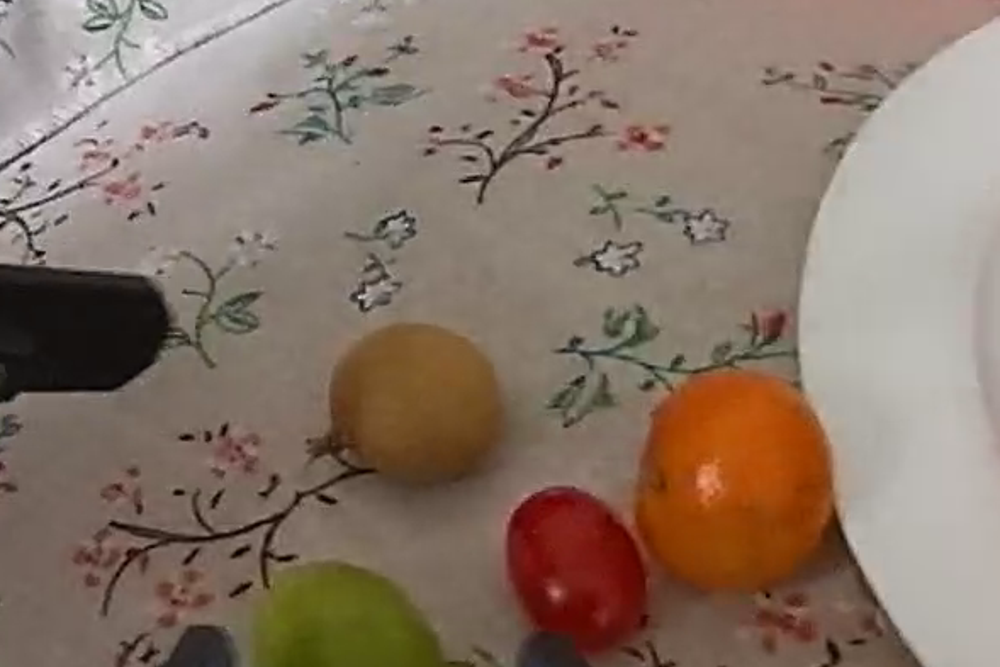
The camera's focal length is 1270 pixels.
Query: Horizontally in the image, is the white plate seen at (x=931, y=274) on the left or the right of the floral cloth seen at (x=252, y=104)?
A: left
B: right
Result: B: right
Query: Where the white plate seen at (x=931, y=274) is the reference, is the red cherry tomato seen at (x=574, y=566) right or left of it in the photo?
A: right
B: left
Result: B: left
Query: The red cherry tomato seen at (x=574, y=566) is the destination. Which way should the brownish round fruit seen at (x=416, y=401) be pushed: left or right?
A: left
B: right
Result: B: right
